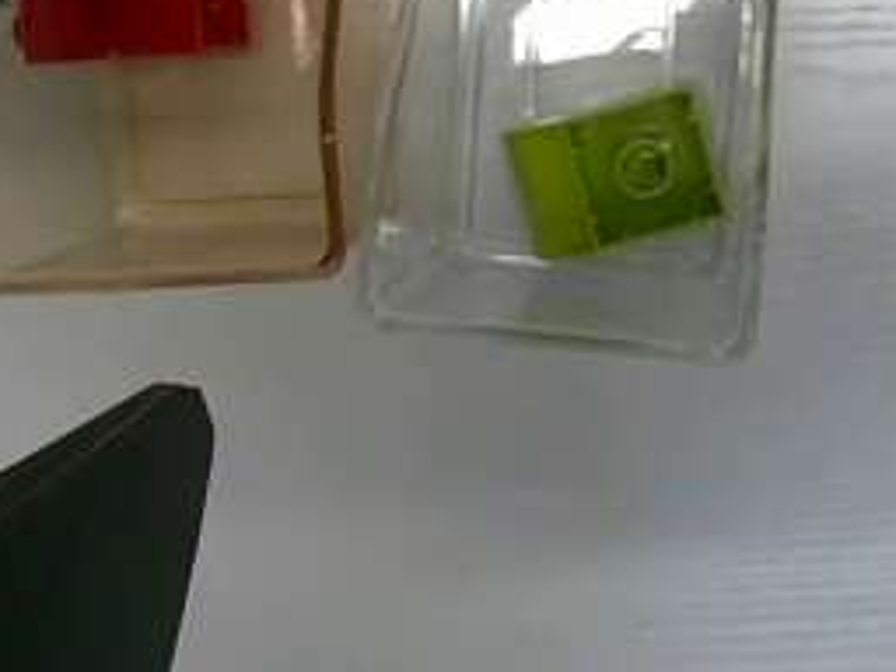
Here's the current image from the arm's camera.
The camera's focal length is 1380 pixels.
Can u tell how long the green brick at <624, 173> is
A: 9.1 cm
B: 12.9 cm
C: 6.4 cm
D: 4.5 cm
D
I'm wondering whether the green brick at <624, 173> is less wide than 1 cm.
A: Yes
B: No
B
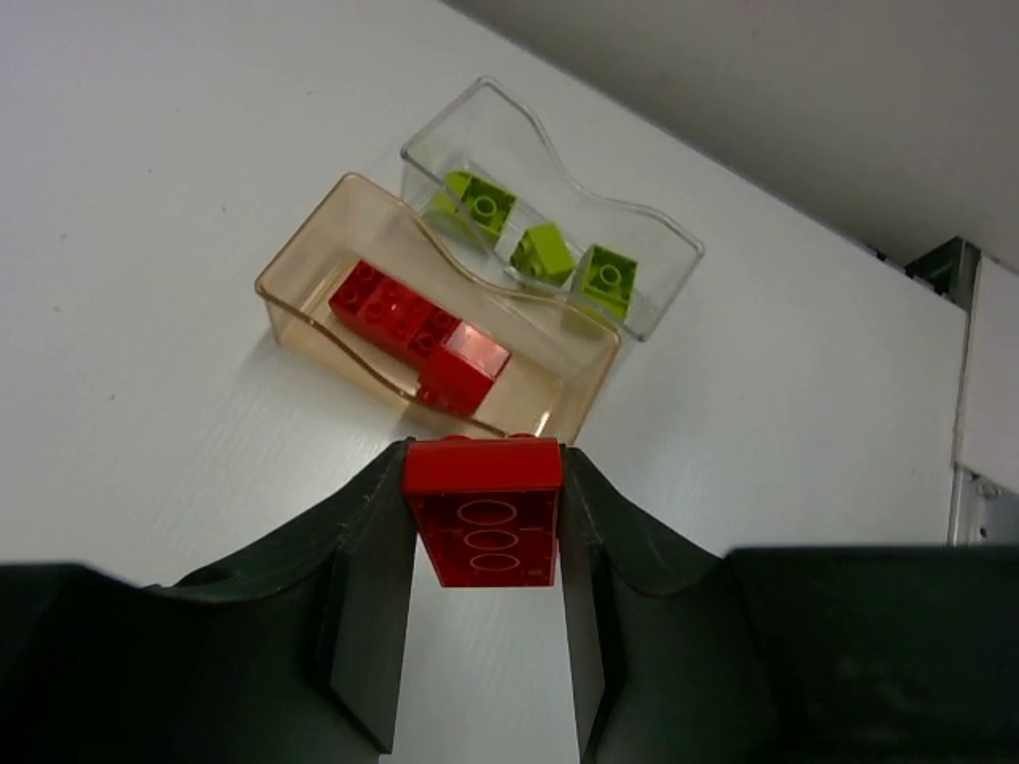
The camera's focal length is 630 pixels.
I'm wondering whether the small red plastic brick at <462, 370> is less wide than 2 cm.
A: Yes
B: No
B
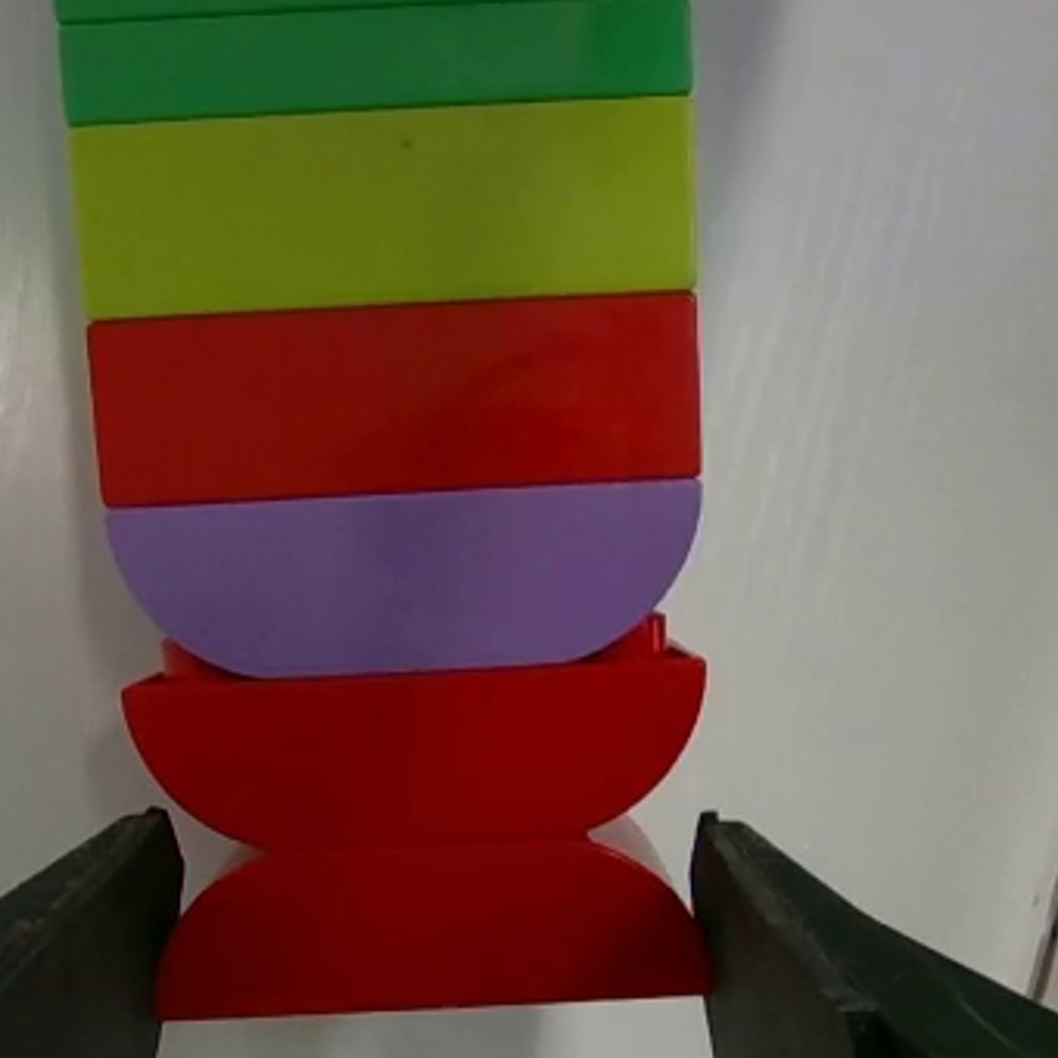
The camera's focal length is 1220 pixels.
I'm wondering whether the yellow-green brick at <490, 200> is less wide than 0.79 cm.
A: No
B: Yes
A
